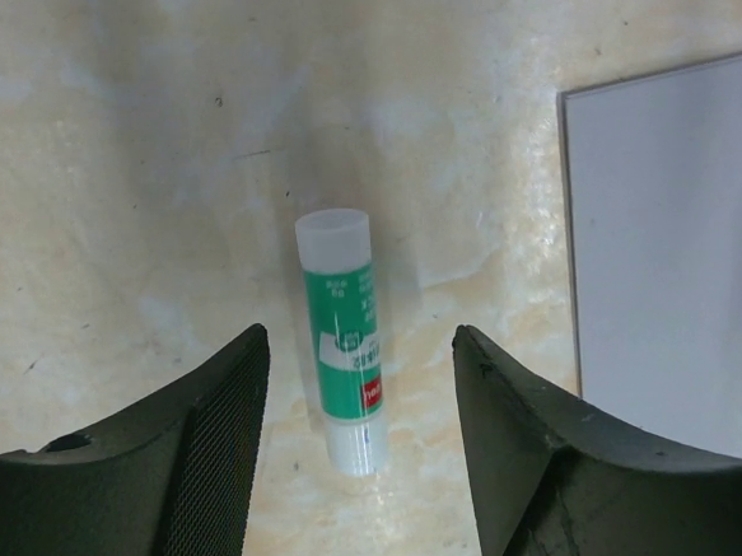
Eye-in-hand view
Input: Can I get the width of the green label near (339, 291)?
Output: 0.018 m
Input: How far off is the green label near (339, 291) from whoever took this picture?
A. 0.067 m B. 0.146 m C. 0.315 m
Output: B
Input: Measure how far the white glue stick near (331, 230) and the green label near (339, 291) are from each other.
Output: 0.017 m
Input: Tell me how far into the scene the white glue stick near (331, 230) sits, measured from the camera.
A. 0.084 m B. 0.141 m C. 0.236 m
Output: B
